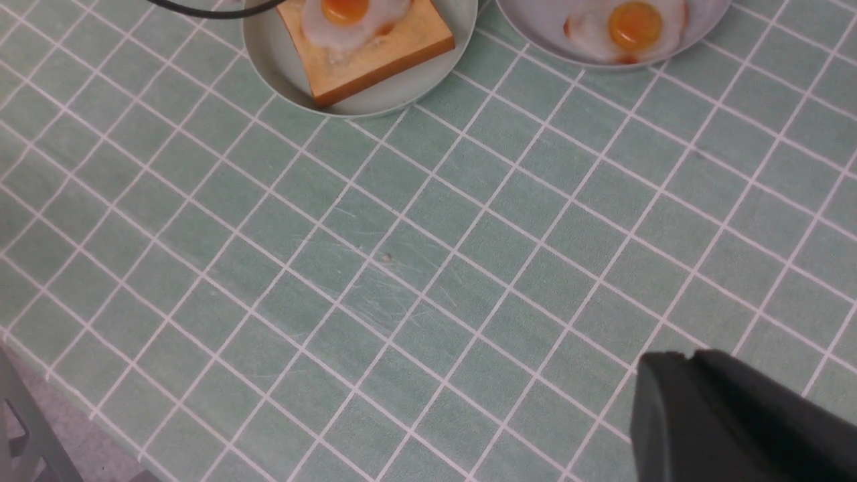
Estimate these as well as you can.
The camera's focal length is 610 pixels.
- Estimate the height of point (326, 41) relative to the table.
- 2.6 cm
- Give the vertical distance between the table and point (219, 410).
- 0.0 cm
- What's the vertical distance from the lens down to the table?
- 42.8 cm
